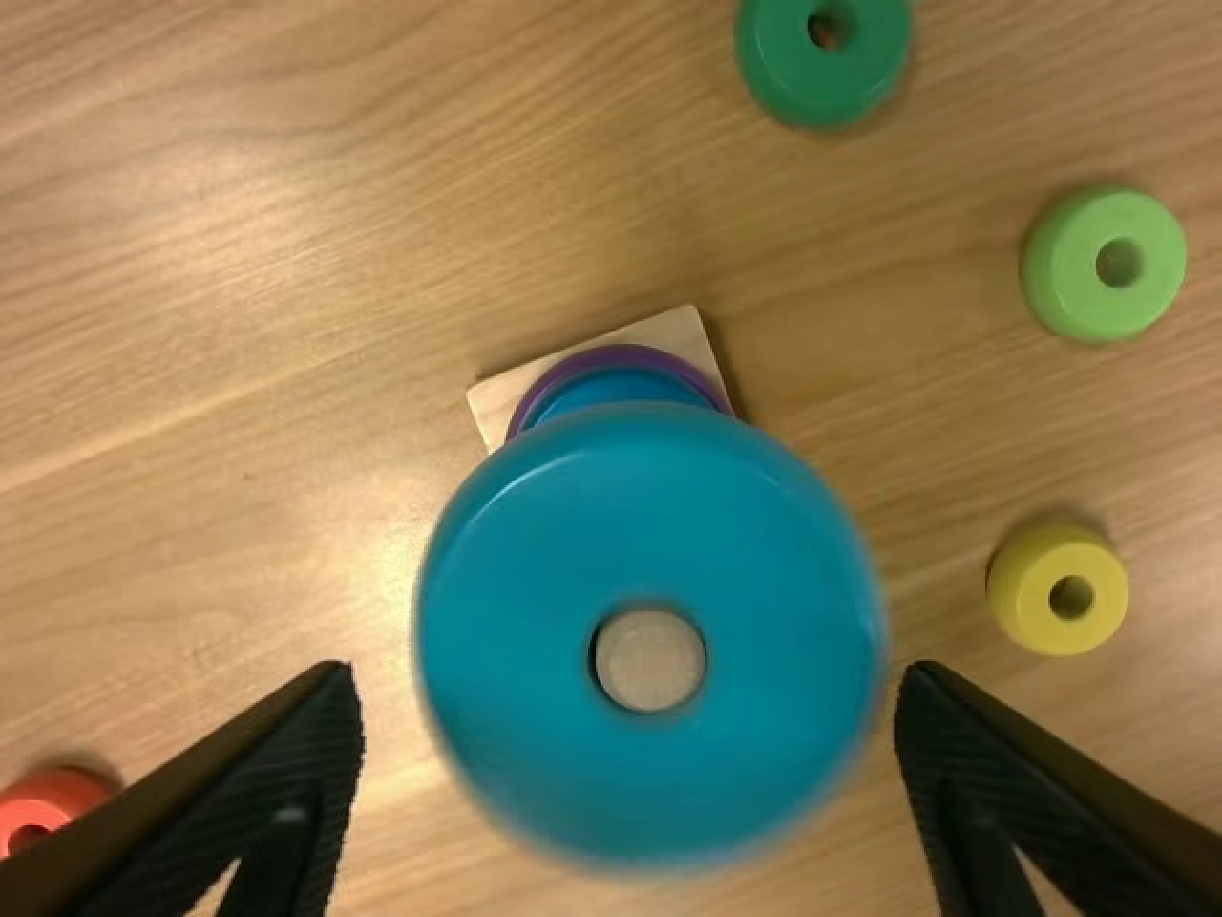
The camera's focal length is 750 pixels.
the peg grip opening: 0.014 meters
